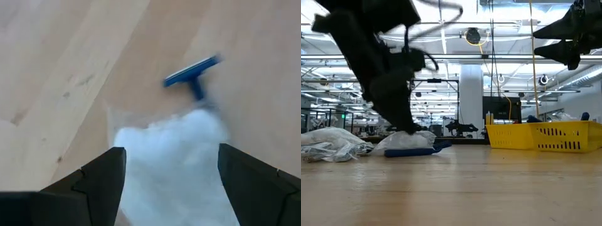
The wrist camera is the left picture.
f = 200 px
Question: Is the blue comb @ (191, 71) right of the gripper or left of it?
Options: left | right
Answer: right

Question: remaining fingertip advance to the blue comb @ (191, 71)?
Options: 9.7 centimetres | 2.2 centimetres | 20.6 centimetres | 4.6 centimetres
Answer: 4.6 centimetres

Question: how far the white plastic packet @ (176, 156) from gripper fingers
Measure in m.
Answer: 0.016 metres

